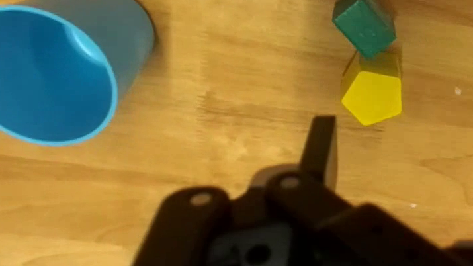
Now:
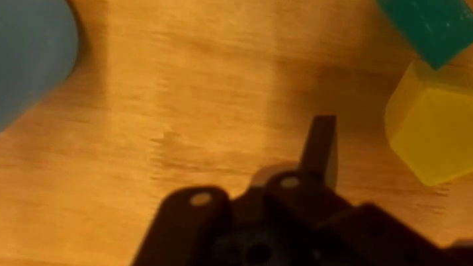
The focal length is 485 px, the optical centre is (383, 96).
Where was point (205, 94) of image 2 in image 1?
[231, 69]
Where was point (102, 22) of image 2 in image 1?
[167, 25]
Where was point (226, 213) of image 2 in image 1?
on the gripper
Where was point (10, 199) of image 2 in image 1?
[110, 132]
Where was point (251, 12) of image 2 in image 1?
[258, 19]
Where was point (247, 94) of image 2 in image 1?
[257, 69]
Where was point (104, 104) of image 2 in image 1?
[168, 74]
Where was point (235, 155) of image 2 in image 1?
[250, 106]
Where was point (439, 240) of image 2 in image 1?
[380, 159]
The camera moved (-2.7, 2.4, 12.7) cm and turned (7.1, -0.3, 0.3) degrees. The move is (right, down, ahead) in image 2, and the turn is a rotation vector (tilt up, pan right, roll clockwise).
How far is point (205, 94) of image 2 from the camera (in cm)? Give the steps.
Same point in image 1: (231, 69)
Lens distortion: small
With the camera's turn undone = (231, 69) rotated by (-7.1, 0.3, -0.3) degrees = (234, 130)
Disparity in y = 130 - 94 = 36 px
Pixels from centre = 130 - 96 = 34 px
Depth = (focal length * move down - pixels from centre * move ahead) / disparity = (485 * 2.4 - 34 * 12.7) / 36 = (1164 - 431.8) / 36 = 732.2 / 36 = 20.3 cm
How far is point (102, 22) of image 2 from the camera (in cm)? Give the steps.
Same point in image 1: (167, 25)
Lens distortion: small
With the camera's turn undone = (167, 25) rotated by (-7.1, 0.3, -0.3) degrees = (172, 87)
Disparity in x = 172 - 102 = 70 px
Pixels from centre = 172 - 383 = -211 px
Depth = (focal length * move right - pixels from centre * move ahead) / disparity = (485 * (-2.7) - (-211) * 12.7) / 70 = (-1309.5 - (-2679.7)) / 70 = 1370.2 / 70 = 19.6 cm
